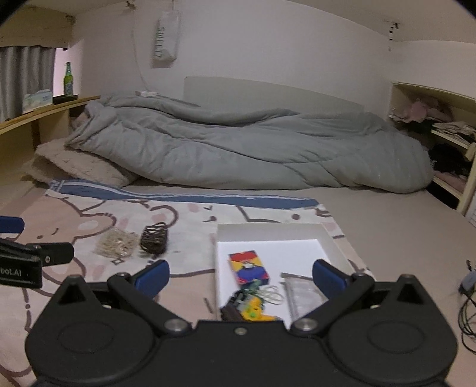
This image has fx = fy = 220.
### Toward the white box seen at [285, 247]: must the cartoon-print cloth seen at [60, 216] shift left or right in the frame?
right

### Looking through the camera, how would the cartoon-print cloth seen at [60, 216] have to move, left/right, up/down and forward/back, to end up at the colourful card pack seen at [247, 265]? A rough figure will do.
559 millimeters to the right, 88 millimeters down, 60 millimeters back

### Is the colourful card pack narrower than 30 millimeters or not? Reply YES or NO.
NO

